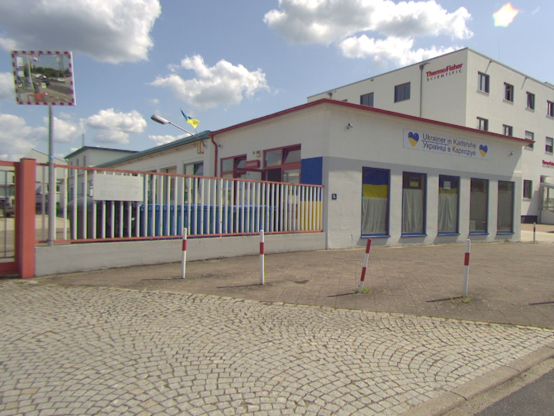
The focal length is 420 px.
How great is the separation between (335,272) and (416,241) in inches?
294

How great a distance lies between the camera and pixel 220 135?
19528 millimetres

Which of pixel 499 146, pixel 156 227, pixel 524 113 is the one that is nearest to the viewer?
pixel 156 227

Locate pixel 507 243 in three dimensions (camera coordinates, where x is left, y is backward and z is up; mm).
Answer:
(-9281, -16090, -1381)

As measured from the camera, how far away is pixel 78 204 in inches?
338

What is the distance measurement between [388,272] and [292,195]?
442 cm

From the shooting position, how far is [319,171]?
1352 cm

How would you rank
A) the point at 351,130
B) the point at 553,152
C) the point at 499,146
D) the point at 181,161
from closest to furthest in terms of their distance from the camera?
1. the point at 351,130
2. the point at 499,146
3. the point at 181,161
4. the point at 553,152

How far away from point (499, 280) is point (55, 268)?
840 centimetres

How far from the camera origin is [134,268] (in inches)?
351

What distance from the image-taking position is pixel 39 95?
804 cm

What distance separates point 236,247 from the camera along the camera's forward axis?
1090 cm

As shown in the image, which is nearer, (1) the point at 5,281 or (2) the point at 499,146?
(1) the point at 5,281

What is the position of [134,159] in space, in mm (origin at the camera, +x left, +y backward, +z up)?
(9862, -30538, 3222)

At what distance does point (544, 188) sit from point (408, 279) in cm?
3890

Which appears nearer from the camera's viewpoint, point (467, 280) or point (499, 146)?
point (467, 280)

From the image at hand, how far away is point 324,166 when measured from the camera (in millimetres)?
13335

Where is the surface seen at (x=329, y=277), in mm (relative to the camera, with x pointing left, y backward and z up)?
(-1047, -8259, -1330)

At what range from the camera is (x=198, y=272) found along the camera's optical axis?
8.52m

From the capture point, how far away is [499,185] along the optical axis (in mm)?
19399

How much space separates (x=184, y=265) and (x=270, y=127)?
8129 mm

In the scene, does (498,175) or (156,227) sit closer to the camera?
(156,227)

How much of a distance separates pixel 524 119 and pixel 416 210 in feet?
95.4
